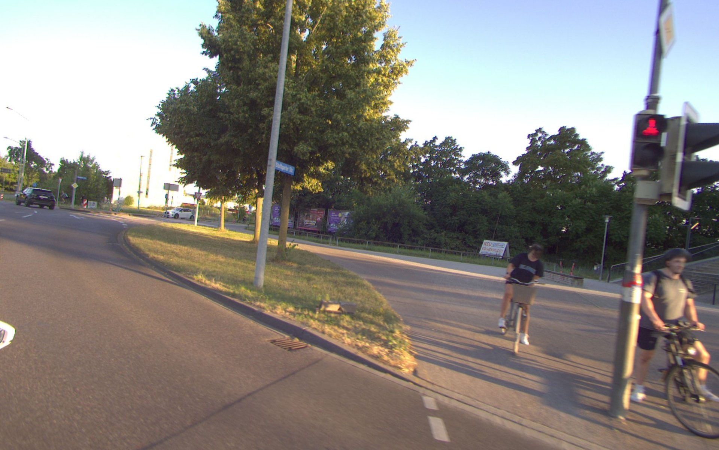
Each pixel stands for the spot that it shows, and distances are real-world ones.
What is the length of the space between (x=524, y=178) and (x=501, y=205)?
35.2 ft

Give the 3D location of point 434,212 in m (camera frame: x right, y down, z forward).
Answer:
(8.58, -2.53, 43.46)

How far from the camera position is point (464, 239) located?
1528 inches

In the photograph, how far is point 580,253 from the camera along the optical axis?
39730 millimetres

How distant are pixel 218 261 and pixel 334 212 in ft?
108

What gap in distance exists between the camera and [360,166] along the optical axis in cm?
1204

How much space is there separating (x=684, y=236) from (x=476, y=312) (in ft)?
140

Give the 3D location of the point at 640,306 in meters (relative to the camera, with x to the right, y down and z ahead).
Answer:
(3.02, 0.74, 3.99)

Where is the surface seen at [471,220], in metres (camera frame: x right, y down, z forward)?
(11.55, -1.46, 38.58)

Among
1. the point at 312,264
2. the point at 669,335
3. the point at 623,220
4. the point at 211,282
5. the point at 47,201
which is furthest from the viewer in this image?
the point at 623,220

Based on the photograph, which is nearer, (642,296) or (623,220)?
(642,296)

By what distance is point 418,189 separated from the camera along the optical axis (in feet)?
149

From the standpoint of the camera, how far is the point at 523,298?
18.6ft

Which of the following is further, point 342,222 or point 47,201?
point 342,222

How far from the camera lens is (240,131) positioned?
473 inches

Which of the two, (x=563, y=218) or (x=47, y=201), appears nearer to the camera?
(x=47, y=201)

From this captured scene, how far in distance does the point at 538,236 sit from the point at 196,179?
3566cm

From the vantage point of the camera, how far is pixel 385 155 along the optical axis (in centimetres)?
1240

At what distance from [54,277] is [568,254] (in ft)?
143

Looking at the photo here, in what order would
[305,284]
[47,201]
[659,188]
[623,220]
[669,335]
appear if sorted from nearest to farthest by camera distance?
[659,188] < [669,335] < [305,284] < [47,201] < [623,220]

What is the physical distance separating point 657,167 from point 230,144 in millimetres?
11498

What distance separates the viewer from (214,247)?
54.1ft

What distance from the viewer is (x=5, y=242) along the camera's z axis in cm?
1011
